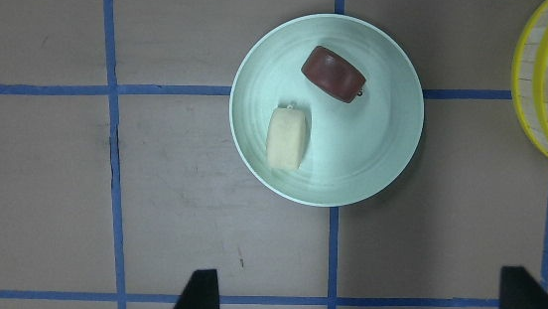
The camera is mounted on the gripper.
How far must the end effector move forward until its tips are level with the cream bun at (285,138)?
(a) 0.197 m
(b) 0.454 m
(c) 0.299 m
c

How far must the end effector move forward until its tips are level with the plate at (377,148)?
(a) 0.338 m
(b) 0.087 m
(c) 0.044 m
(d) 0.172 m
a

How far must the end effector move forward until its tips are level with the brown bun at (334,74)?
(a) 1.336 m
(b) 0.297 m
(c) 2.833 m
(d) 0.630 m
b

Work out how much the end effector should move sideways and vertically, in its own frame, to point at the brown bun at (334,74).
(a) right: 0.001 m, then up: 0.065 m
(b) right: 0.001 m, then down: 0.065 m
a

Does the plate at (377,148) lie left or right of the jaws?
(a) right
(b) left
a

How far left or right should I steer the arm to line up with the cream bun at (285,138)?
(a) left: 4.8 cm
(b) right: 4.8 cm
a

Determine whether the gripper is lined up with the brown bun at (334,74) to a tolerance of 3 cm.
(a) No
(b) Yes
a

